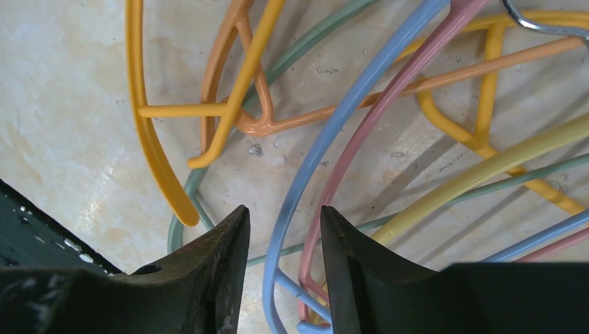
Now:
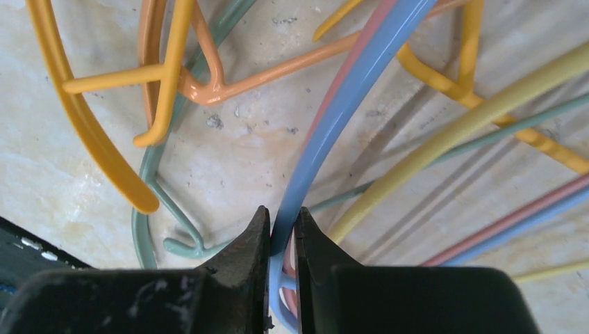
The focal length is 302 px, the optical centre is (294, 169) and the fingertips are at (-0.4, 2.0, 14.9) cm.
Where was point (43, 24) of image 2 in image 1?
[134, 58]
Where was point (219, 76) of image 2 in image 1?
[270, 114]
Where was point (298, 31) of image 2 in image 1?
[337, 80]
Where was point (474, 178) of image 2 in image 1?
[485, 219]
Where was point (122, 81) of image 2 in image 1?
[187, 112]
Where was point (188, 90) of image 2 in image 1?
[242, 124]
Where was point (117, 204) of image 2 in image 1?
[156, 216]
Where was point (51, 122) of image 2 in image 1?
[113, 138]
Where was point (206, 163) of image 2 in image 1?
[243, 186]
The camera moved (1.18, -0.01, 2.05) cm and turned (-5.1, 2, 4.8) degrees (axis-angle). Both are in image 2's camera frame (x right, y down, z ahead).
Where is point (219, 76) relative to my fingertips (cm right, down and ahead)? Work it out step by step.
Match in image 1: (270, 114)
Lens distortion: small
Without the rotation = (270, 114) rotated by (5.1, -2, -4.8) degrees = (253, 88)
Parallax in x = 253 - 219 = 34 px
Pixels from centre = 253 - 294 = -41 px
Depth = (focal length * move right - pixels from centre * move ahead) / parallax = (302 * 1.18 - (-41) * 2.05) / 34 = (356.36 - (-84.05)) / 34 = 440.41 / 34 = 13.0 cm
Right of the camera = (x - centre x) * depth / focal length = (219 - 294) * 13.0 / 302 = -3.2 cm
Down from the camera = (y - centre y) * depth / focal length = (76 - 169) * 13.0 / 302 = -4.0 cm
From the fingertips = (right, down, depth) - fingertips = (-3.2, -4.0, 13.0) - (-0.4, 2.0, 14.9) = (-2.8, -6.0, -1.9) cm
Between the fingers? no
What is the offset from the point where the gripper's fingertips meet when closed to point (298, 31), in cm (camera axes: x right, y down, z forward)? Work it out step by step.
Match in image 1: (337, 80)
Lens distortion: small
Without the rotation = (337, 80) rotated by (5.1, -2, -4.8) degrees = (319, 47)
Parallax in x = 319 - 298 = 21 px
Pixels from centre = 319 - 294 = 25 px
Depth = (focal length * move right - pixels from centre * move ahead) / parallax = (302 * 1.18 - 25 * 2.05) / 21 = (356.36 - 51.25) / 21 = 305.11 / 21 = 14.5 cm
Right of the camera = (x - centre x) * depth / focal length = (298 - 294) * 14.5 / 302 = 0.2 cm
Down from the camera = (y - centre y) * depth / focal length = (31 - 169) * 14.5 / 302 = -6.6 cm
From the fingertips = (right, down, depth) - fingertips = (0.2, -6.6, 14.5) - (-0.4, 2.0, 14.9) = (0.6, -8.6, -0.4) cm
Between the fingers? no
